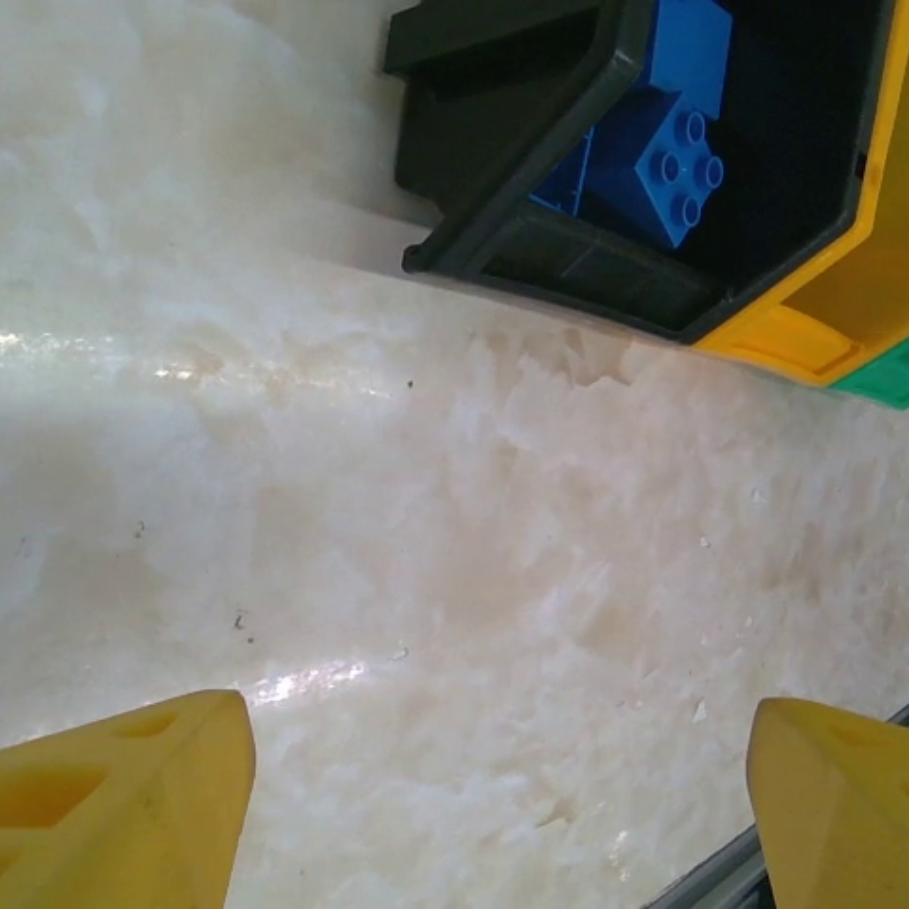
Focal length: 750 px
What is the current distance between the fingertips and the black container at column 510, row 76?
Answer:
13.6 centimetres
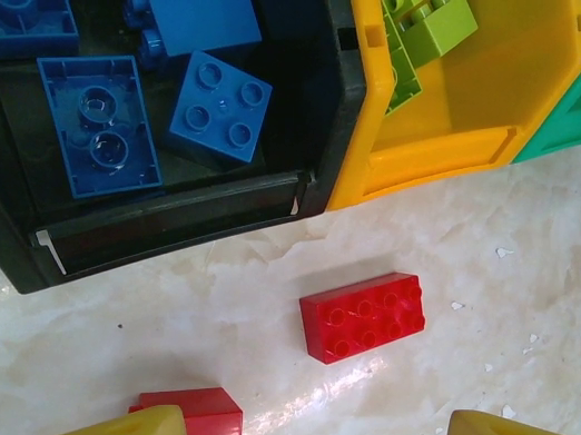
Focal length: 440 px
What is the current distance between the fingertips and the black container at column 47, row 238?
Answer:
10.2 centimetres
